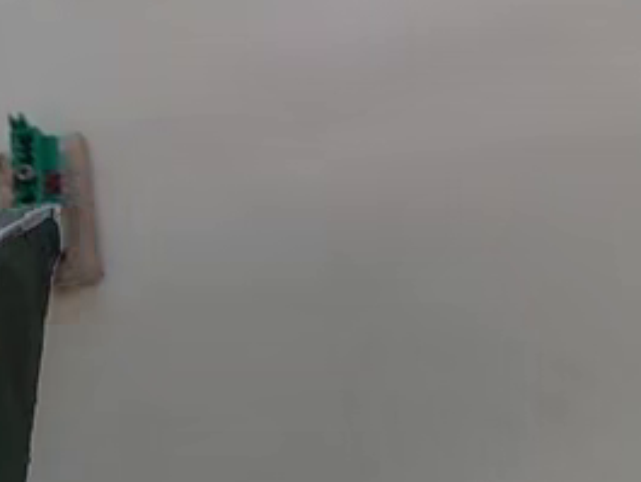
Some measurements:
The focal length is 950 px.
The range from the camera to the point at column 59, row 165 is 10.5 inches.
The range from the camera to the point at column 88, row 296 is 9.6 inches.
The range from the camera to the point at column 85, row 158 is 10.5 inches.
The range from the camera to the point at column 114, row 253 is 9.9 inches.
